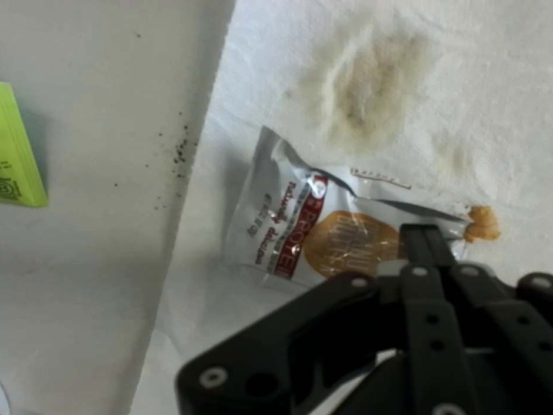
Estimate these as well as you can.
Edge to edge, the orange-brown blob @ column 483, row 223 spans 1.3 cm.
A straight line from the brownish stain @ column 375, row 82 to the orange-brown blob @ column 483, row 223 would be 7.2 cm long.
